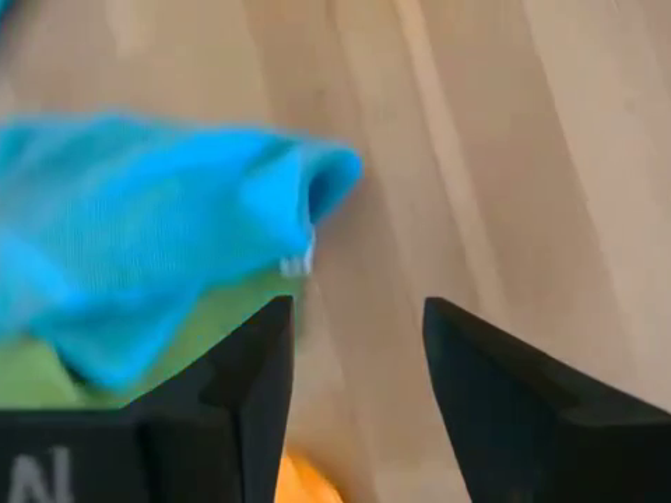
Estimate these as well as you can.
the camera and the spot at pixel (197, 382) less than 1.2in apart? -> No.
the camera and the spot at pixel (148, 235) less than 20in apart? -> Yes.
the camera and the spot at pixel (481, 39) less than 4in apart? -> No.
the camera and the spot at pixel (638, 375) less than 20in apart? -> Yes.
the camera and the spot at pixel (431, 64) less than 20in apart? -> Yes.
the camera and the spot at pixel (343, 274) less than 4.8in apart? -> No.
